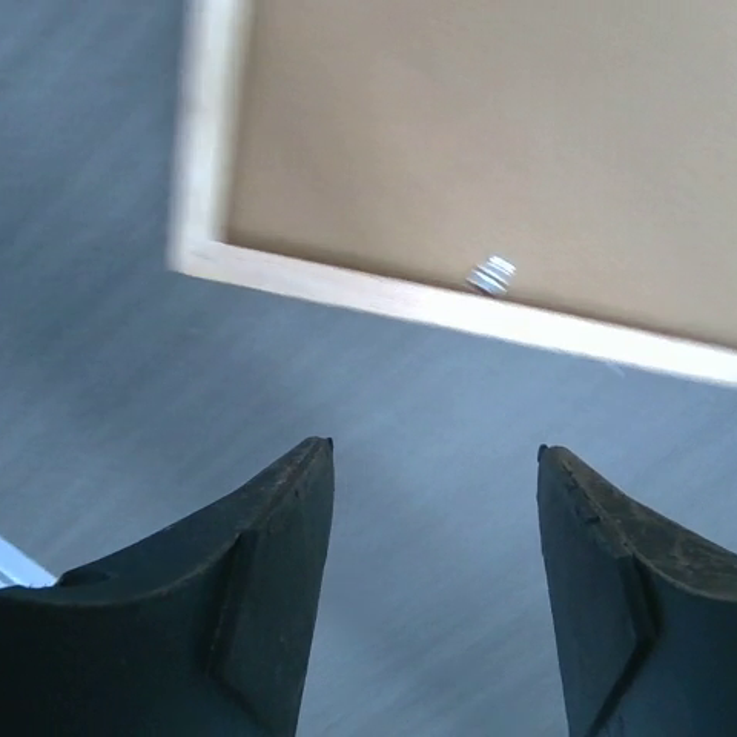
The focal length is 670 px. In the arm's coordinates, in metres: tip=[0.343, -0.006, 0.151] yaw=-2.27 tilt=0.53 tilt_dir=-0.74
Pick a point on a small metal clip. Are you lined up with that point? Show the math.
Small metal clip: pixel (490, 275)
Spot straight below the gripper: (427, 308)
Gap right in the picture ≈ 0.026 m
Gap up in the picture ≈ 0.013 m
Picture right, in the arm's axes = (cos(yaw), sin(yaw)) = (cos(-2.27), sin(-2.27)) = (-0.644, -0.765)
Picture up, in the arm's axes = (-sin(yaw), cos(yaw)) = (0.765, -0.644)
Move = gap right × picture right + gap up × picture up = 0.026 × (-0.644, -0.765) + 0.013 × (0.765, -0.644) = (-0.007, -0.028) m
Target = tip + move = (0.343, -0.006) + (-0.007, -0.028) = (0.336, -0.034) m
Length of the move = √((-0.007)² + (-0.028)²) = 0.029 m
Lined up (within 0.02 m)? 0.029 ≥ 0.02, so no
